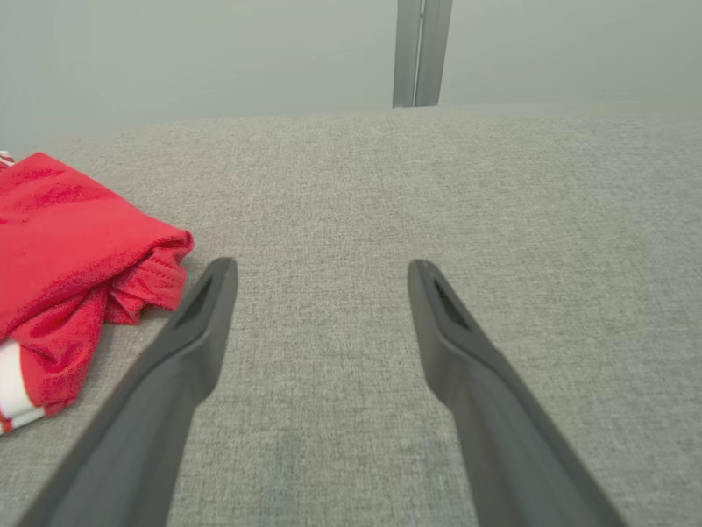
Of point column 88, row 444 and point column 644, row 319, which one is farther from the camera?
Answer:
point column 644, row 319
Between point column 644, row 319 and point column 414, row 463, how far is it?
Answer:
approx. 11.4 cm
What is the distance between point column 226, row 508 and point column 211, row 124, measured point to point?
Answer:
approx. 30.1 cm
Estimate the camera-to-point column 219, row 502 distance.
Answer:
approx. 13.2 cm
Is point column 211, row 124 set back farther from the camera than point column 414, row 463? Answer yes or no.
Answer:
yes
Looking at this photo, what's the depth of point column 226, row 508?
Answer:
approx. 13.1 cm
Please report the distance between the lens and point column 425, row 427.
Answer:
approx. 15.1 cm
